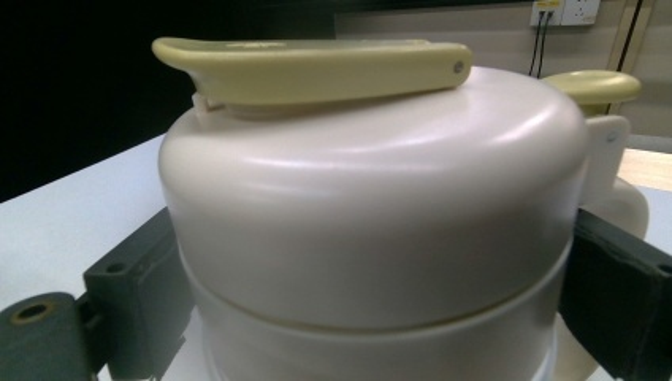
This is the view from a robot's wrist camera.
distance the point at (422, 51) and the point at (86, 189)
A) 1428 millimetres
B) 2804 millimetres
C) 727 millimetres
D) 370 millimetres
D
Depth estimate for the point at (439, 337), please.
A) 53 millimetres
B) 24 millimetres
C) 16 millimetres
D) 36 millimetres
A
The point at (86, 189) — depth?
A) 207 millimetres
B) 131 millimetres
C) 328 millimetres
C
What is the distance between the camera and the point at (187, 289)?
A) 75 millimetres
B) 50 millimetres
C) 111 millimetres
A
